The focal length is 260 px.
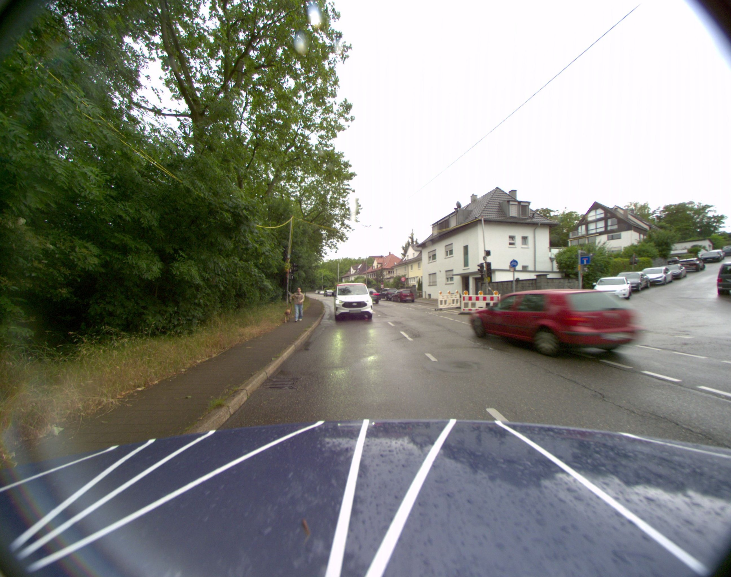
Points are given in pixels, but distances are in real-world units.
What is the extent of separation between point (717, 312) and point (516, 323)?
12.6 meters

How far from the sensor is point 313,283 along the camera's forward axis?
27698 millimetres

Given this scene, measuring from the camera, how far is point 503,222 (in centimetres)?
2375

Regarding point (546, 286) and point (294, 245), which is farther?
point (294, 245)

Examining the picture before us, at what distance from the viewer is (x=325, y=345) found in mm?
7779

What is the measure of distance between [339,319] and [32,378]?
996 centimetres

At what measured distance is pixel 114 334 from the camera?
550cm

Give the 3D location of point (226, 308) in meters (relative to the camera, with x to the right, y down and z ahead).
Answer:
(-5.32, 0.66, 9.75)

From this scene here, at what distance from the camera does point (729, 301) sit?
15.6m

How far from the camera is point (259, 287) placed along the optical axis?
31.8 ft

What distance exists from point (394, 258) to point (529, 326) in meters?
69.7

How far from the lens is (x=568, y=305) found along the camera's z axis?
609 centimetres

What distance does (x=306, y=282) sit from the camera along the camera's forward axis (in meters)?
27.4

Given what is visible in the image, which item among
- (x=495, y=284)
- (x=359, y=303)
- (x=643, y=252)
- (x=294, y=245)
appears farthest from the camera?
(x=643, y=252)

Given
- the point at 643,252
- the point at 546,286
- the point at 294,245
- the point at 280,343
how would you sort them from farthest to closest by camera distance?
1. the point at 643,252
2. the point at 294,245
3. the point at 546,286
4. the point at 280,343

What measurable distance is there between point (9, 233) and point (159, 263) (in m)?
3.27

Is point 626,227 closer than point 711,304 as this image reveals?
No

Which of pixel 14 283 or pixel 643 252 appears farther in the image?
pixel 643 252

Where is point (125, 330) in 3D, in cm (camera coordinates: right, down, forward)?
(-543, 88, 578)

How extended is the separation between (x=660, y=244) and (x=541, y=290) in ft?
120

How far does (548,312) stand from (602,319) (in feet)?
3.38

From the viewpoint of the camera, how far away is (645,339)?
399 centimetres

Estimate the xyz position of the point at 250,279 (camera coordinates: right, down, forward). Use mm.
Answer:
(-4428, -441, 9752)
